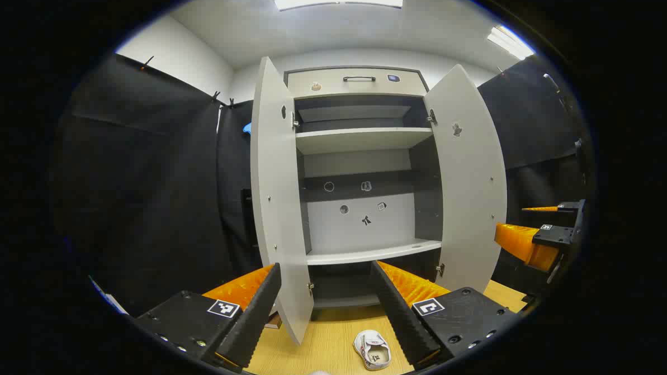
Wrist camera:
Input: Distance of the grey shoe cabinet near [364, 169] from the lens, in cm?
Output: 70.6 centimeters
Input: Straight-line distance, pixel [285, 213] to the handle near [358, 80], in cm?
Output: 55.0 centimeters
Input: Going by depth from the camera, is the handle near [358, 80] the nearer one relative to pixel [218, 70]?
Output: yes
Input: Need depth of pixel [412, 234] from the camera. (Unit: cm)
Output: 70.0 centimeters
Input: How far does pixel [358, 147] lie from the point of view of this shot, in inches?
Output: 26.4 inches
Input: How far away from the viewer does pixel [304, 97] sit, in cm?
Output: 52.1 centimeters
